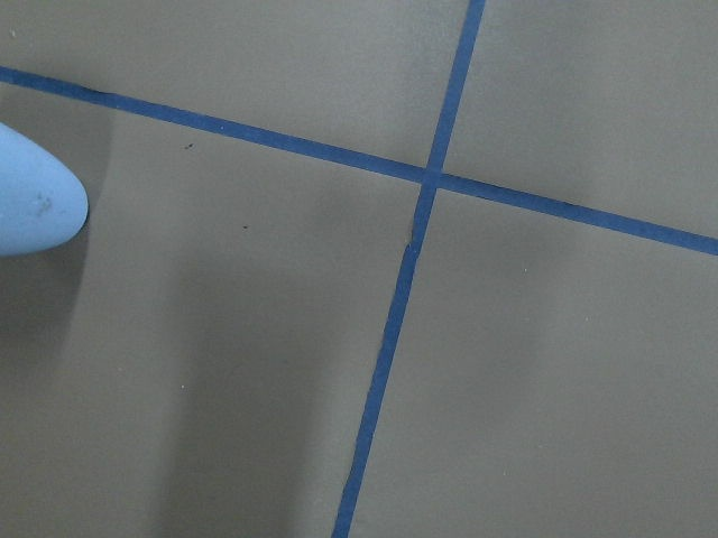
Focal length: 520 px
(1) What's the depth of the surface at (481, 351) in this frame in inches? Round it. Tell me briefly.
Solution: Maybe 13 in.
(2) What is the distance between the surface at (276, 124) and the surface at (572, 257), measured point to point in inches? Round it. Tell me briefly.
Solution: Roughly 8 in.
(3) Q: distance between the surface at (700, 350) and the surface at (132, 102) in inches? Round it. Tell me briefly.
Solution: Just about 16 in.
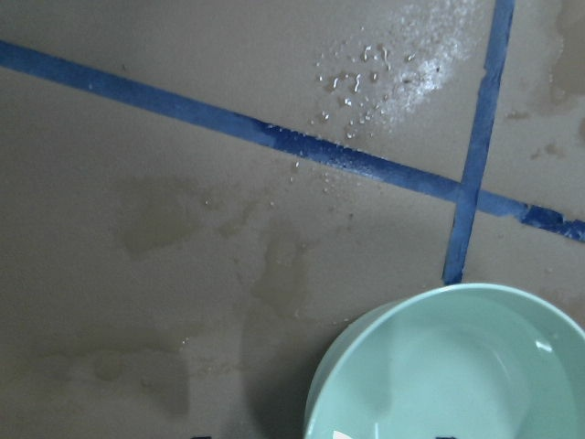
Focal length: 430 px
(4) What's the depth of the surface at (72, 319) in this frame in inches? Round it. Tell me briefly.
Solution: Maybe 6 in.
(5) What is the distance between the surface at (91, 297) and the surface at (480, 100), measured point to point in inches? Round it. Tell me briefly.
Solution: Roughly 7 in.
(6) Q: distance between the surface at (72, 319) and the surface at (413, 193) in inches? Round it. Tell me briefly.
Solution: Just about 6 in.
